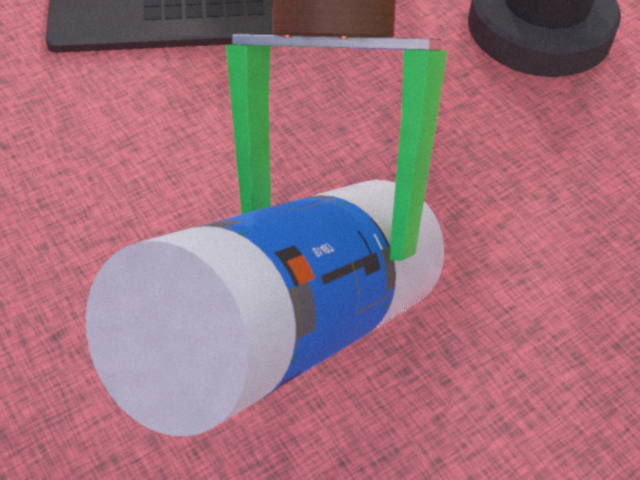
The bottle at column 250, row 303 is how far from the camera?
39.2 centimeters.
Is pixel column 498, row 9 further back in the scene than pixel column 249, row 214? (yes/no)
Yes.
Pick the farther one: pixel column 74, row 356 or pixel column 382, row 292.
Pixel column 74, row 356.
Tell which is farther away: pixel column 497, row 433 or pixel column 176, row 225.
Pixel column 176, row 225.
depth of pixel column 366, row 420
62.4 centimeters.
